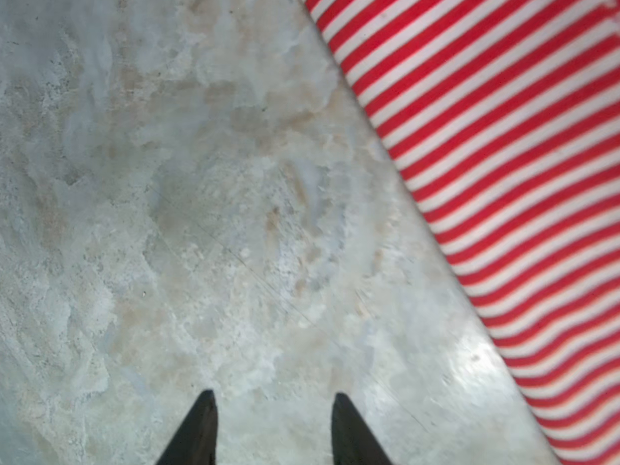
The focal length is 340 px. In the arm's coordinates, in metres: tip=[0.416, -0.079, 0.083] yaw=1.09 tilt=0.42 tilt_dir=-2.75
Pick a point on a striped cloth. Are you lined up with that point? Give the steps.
Striped cloth: at (541, 38)
Where the gripper would land: (321, 290)
Gap right in the image ~ 0.077 m
Gap up in the image ~ 0.102 m
Image right, in the arm's axes = (cos(yaw), sin(yaw)) = (cos(1.09), sin(1.09)) = (0.462, 0.887)
Image up, in the arm's axes = (-sin(yaw), cos(yaw)) = (-0.887, 0.462)
Move = gap right * image right + gap up * image up = 0.077 * (0.462, 0.887) + 0.102 * (-0.887, 0.462) = (-0.055, 0.115) m
Target = tip + move = (0.416, -0.079) + (-0.055, 0.115) = (0.361, 0.036) m
Distance to move = sqrt((-0.055)**2 + 0.115**2) = 0.127 m
Lined up (within 0.02 m)? 0.127 >= 0.02, so no
